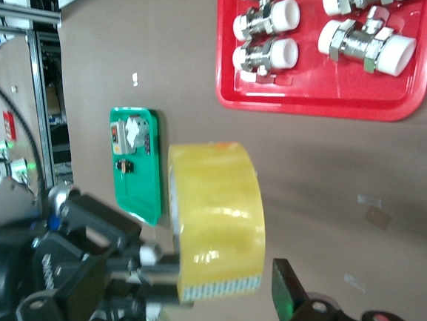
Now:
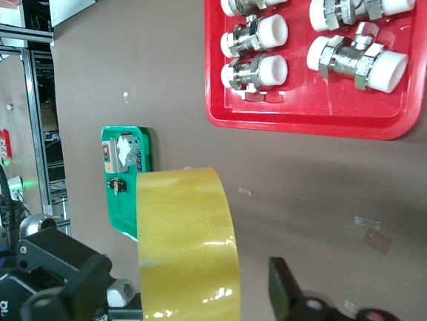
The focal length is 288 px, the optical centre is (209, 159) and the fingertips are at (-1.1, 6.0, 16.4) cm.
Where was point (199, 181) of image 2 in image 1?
[228, 152]
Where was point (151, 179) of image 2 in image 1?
[185, 149]
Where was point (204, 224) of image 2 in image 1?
[235, 190]
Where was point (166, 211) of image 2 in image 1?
[201, 177]
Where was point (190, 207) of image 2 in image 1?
[222, 174]
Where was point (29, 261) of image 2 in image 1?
[71, 220]
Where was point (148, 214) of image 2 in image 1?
[185, 179]
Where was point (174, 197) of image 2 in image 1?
[207, 165]
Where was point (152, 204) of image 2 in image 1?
[189, 170]
